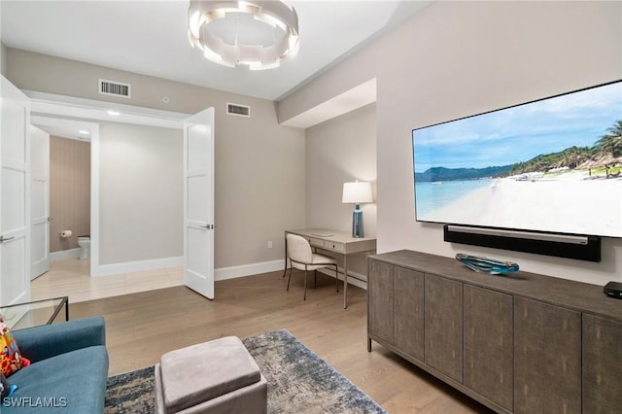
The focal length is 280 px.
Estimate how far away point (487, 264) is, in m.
1.768
